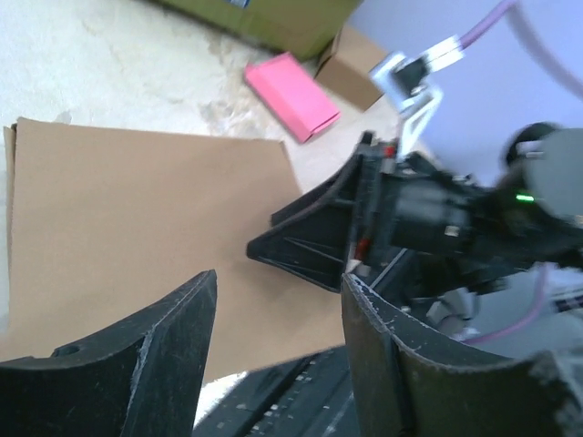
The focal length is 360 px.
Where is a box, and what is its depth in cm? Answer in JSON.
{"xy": [347, 63], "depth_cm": 56.2}
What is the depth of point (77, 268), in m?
0.268
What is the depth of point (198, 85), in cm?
47.6
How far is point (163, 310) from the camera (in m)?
0.100
